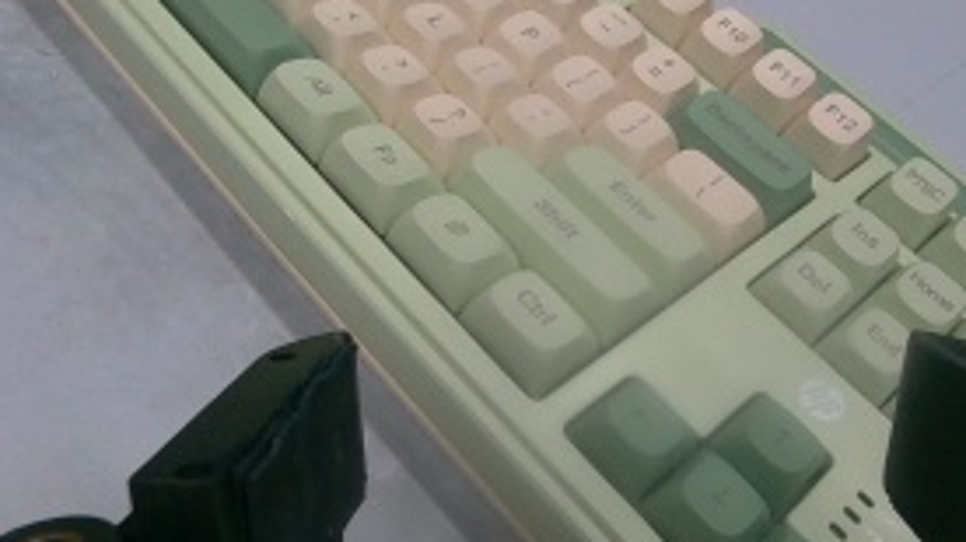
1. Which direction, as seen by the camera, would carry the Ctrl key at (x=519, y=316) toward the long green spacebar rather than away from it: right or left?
left
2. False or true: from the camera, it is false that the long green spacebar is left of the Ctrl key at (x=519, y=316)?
false
